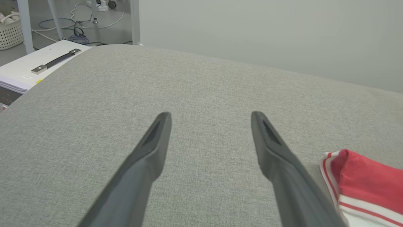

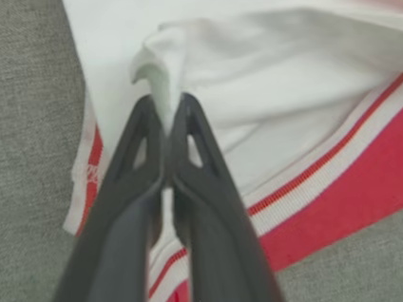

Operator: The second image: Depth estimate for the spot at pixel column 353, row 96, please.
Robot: 18.2 centimeters
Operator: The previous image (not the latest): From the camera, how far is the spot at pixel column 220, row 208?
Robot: 22.0 centimeters
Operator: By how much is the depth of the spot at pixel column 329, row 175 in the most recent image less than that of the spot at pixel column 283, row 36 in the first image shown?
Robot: 47.4 centimeters
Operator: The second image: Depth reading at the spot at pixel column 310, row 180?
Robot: 18.2 centimeters
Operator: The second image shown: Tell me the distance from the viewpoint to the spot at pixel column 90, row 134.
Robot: 15.5 centimeters
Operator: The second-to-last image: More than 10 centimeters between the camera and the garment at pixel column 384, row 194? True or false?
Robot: True
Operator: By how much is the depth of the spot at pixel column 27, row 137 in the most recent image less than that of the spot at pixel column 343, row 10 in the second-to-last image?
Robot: 42.1 centimeters
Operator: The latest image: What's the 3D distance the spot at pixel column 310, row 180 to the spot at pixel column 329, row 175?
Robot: 0.8 centimeters
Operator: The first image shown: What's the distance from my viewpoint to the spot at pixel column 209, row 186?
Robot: 23.3 centimeters
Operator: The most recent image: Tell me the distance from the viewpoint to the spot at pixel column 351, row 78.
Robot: 17.5 centimeters
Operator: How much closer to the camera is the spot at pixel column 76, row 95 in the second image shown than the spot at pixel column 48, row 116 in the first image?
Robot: 11.6 centimeters
